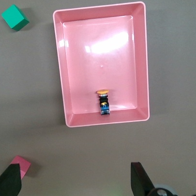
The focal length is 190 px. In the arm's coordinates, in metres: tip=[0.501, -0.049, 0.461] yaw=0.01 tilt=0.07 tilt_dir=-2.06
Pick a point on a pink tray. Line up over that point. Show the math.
Pink tray: at (141, 62)
Going straight down, the gripper lands at: (88, 89)
Gap right in the picture ~ 0.157 m
Gap up in the picture ~ 0.088 m
Picture right, in the arm's axes = (cos(yaw), sin(yaw)) = (cos(0.01), sin(0.01)) = (1.000, 0.010)
Picture up, in the arm's axes = (-sin(yaw), cos(yaw)) = (-0.010, 1.000)
Move = gap right * picture right + gap up * picture up = 0.157 * (1.000, 0.010) + 0.088 * (-0.010, 1.000) = (0.156, 0.090) m
Target = tip + move = (0.501, -0.049) + (0.156, 0.090) = (0.657, 0.041) m
Distance to move = sqrt(0.156**2 + 0.090**2) = 0.180 m
Lined up already (within 0.02 m)? 0.180 >= 0.02, so no
